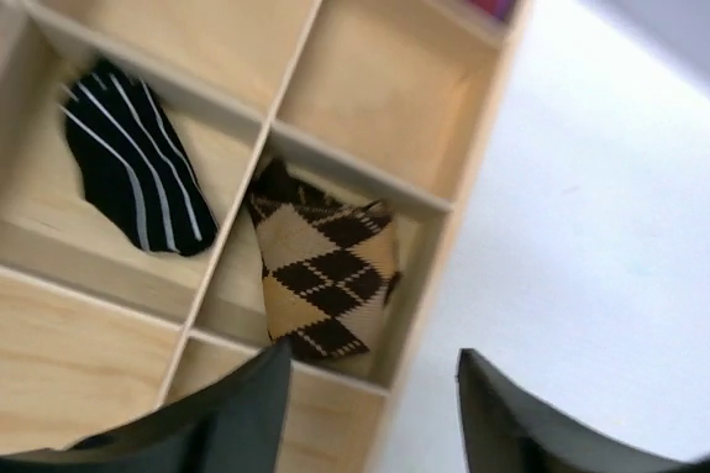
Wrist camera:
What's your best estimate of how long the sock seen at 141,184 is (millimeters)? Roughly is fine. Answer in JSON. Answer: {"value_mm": 88}
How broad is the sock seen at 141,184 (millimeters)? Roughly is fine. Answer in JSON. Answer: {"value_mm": 50}
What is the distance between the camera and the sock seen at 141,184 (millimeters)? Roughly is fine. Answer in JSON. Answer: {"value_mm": 229}
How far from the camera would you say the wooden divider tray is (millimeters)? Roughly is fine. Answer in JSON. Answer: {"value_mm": 304}
